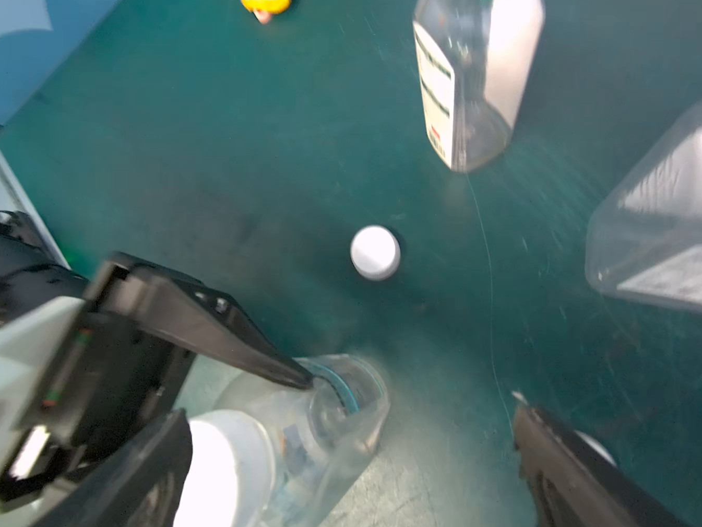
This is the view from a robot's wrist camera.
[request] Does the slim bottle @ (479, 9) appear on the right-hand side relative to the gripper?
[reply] yes
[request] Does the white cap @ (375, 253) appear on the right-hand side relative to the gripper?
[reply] yes
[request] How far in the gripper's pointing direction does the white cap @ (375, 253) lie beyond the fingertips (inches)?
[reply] 7.6 in
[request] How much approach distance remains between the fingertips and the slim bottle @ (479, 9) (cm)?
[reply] 15.2 cm
